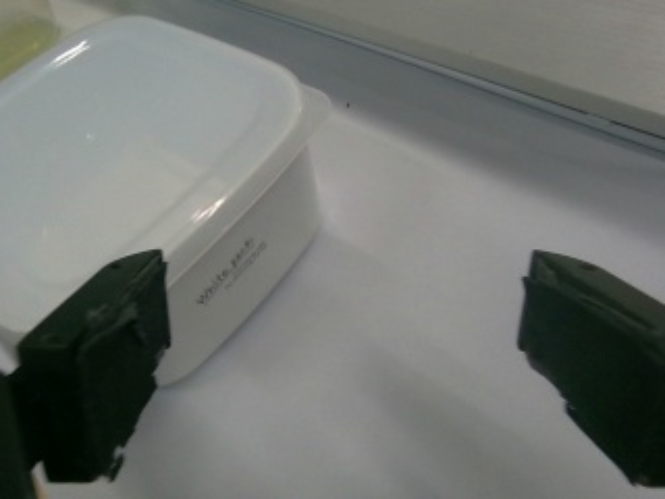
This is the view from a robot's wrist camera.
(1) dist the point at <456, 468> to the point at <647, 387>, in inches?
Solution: 3.2
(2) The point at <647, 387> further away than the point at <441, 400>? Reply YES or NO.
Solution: NO.
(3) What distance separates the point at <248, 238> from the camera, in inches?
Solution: 6.0
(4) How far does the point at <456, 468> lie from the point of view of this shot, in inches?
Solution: 5.4
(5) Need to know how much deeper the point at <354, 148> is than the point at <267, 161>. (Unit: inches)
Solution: 3.0
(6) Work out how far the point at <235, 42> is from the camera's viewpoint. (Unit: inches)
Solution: 10.7
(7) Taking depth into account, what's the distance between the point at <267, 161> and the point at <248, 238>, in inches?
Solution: 1.2
